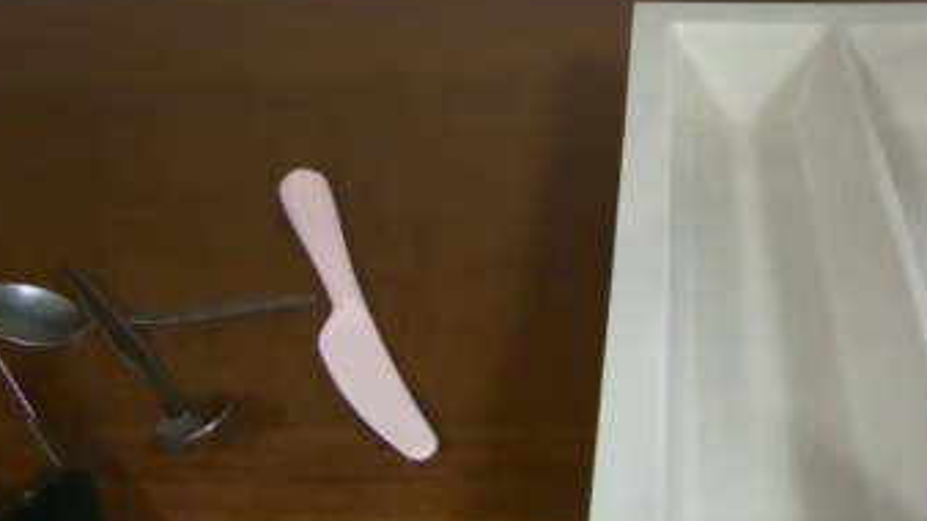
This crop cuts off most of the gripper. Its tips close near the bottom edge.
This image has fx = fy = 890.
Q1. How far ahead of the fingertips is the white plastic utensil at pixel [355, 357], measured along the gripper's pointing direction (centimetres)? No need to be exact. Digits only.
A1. 19

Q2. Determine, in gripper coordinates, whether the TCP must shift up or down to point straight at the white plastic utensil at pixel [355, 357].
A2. down

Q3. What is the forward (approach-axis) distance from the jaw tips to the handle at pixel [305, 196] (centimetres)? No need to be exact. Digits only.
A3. 29

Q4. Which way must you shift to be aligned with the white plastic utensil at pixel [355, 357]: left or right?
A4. left

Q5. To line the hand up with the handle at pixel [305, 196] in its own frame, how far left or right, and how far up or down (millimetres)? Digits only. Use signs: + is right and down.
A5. -103, 105

